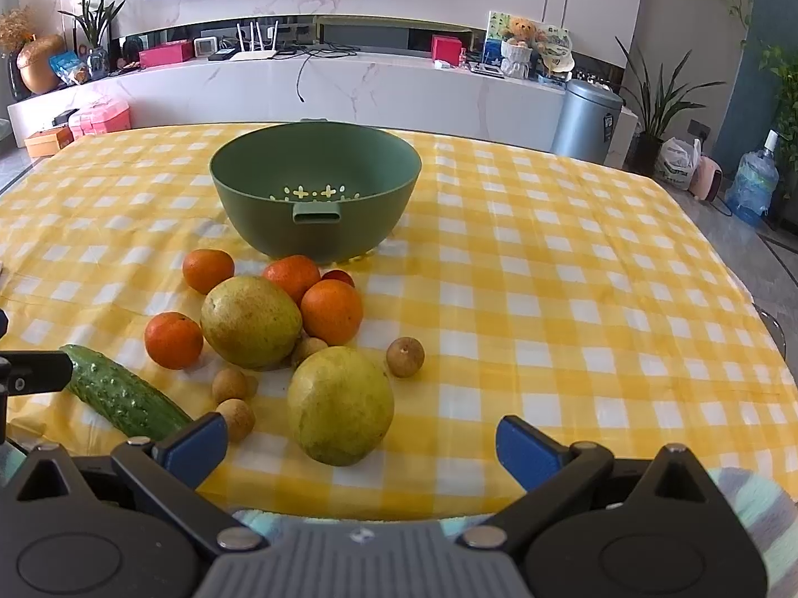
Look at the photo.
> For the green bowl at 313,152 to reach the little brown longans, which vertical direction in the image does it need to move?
down
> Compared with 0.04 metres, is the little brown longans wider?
nope
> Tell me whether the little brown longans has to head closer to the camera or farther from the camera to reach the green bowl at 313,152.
farther
